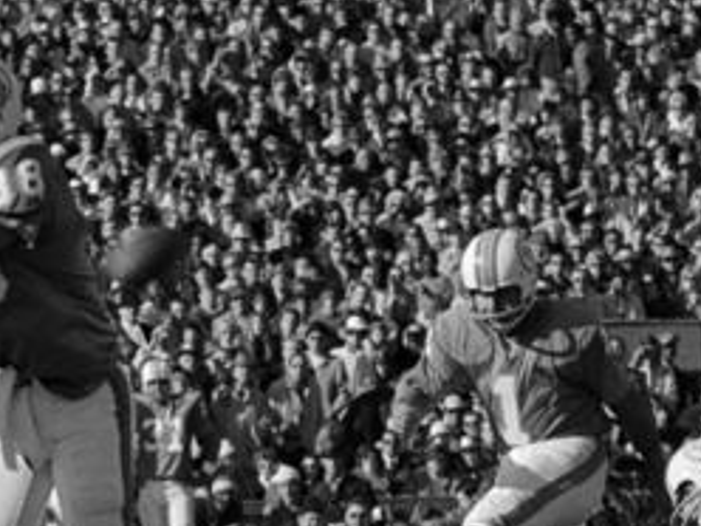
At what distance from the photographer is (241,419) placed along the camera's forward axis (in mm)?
26585

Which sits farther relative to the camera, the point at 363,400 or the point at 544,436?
the point at 363,400

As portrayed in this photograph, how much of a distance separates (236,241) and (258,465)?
426cm

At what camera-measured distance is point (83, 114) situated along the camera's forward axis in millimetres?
32438

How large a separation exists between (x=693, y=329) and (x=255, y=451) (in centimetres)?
469

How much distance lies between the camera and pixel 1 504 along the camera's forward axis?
1165 centimetres

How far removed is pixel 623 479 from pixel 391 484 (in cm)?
152

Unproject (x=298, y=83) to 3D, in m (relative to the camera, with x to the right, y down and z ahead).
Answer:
(-0.45, -1.55, 34.05)

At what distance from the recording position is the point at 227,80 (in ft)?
111

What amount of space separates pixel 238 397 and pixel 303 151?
5.99 m

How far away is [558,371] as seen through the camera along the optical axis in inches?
575

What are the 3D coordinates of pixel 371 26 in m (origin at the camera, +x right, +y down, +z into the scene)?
(0.19, -2.12, 35.43)

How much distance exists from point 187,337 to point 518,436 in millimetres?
12403

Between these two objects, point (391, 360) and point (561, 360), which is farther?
point (391, 360)

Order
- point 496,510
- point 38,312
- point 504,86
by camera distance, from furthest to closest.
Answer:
point 504,86, point 496,510, point 38,312

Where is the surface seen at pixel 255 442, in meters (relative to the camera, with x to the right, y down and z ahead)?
(-0.64, 1.21, 26.49)

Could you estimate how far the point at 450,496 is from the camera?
25.8 meters

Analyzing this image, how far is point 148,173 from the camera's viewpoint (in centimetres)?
3164

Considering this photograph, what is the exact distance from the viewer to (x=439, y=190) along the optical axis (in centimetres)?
3183

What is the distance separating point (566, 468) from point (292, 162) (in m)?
18.2

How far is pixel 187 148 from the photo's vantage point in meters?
32.2

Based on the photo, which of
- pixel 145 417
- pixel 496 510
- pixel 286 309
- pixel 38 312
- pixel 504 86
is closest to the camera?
pixel 38 312
